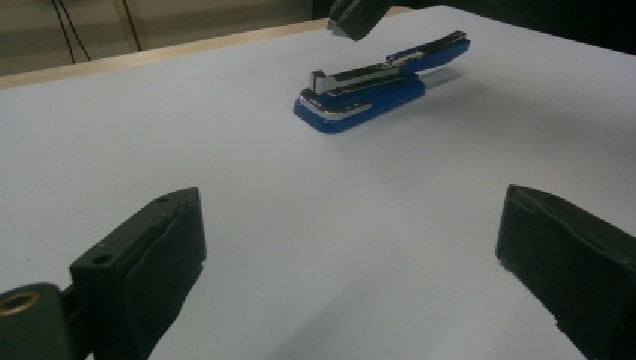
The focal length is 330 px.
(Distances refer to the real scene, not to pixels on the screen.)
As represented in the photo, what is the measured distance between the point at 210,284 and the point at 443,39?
33.3 centimetres

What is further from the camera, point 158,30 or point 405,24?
point 158,30

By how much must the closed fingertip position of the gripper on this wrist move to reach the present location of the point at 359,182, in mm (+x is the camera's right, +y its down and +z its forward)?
(19, -6, 114)

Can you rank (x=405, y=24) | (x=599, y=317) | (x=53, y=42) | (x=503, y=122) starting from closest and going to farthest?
1. (x=599, y=317)
2. (x=503, y=122)
3. (x=405, y=24)
4. (x=53, y=42)

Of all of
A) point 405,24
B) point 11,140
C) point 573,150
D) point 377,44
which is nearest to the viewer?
point 11,140

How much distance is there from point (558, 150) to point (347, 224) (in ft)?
0.663

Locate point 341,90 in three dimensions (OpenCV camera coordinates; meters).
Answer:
(0.019, -0.075, 0.273)

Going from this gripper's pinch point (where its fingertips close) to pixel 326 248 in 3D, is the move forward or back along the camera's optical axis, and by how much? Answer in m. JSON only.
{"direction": "forward", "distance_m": 0.071}

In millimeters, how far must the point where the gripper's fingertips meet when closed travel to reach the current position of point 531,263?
56

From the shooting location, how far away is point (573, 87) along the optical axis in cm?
36.1

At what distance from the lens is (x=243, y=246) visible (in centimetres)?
18.2

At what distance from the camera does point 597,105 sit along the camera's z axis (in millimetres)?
331

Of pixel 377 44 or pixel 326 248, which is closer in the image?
pixel 326 248

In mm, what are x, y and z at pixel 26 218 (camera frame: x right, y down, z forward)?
(-172, 22, 190)

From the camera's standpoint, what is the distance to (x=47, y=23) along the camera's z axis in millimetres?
1065

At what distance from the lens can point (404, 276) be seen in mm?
173

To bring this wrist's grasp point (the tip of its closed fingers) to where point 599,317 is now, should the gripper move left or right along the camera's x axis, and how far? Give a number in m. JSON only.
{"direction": "right", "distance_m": 0.047}

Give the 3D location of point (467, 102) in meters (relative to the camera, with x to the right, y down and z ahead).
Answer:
(0.148, -0.077, 0.323)

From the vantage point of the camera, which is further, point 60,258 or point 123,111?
point 123,111

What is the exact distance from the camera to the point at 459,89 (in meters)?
0.345

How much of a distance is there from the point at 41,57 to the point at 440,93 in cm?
134.7

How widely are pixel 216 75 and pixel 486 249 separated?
0.296m

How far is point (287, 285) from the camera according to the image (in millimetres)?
166

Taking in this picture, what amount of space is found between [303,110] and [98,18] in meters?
1.310

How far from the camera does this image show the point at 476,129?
286 mm

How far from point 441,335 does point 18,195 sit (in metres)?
0.258

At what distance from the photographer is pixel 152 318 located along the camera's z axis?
7.0 centimetres
